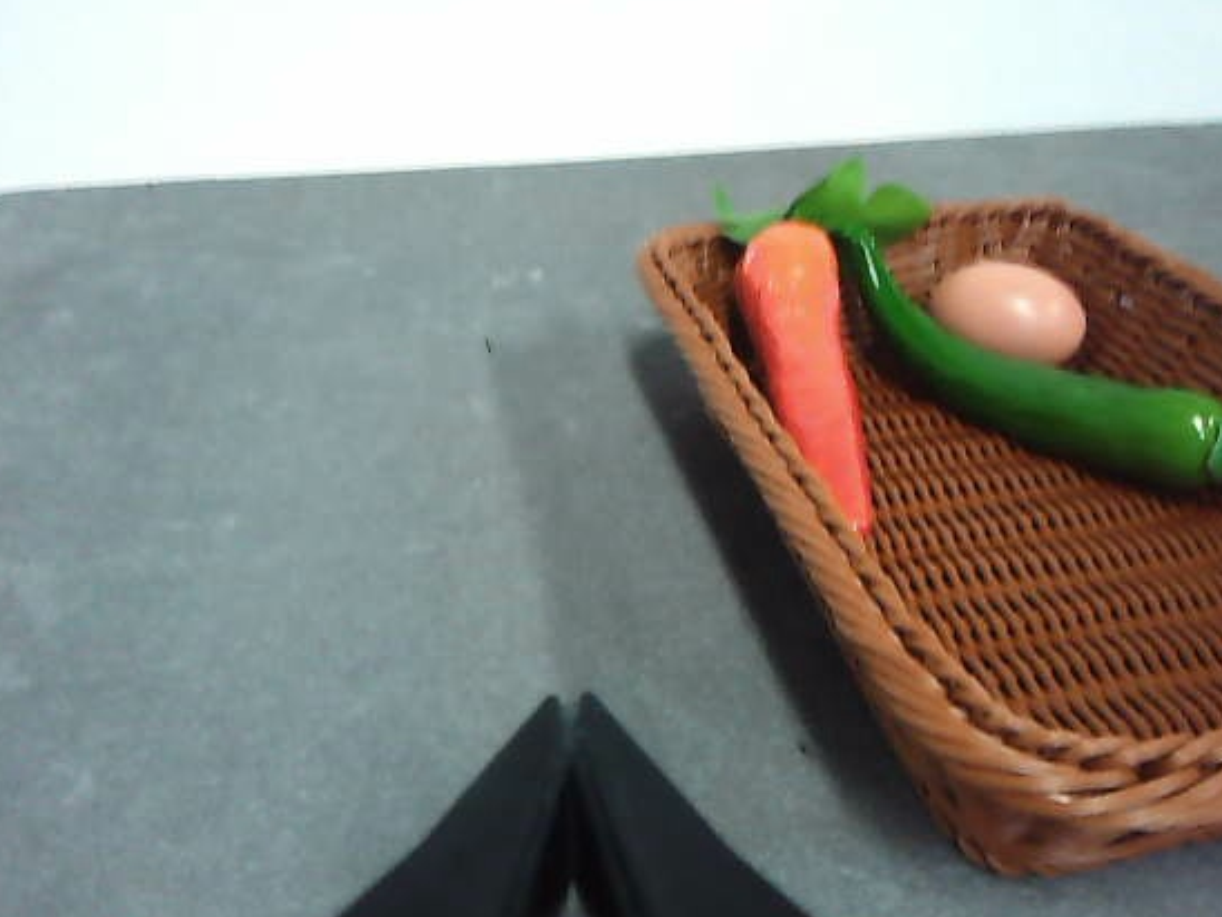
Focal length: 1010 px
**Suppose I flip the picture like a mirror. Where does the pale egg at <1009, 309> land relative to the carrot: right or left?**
Left

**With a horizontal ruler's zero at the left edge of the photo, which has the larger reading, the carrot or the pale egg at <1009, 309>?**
The pale egg

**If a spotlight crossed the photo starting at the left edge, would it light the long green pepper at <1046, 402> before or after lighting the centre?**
After

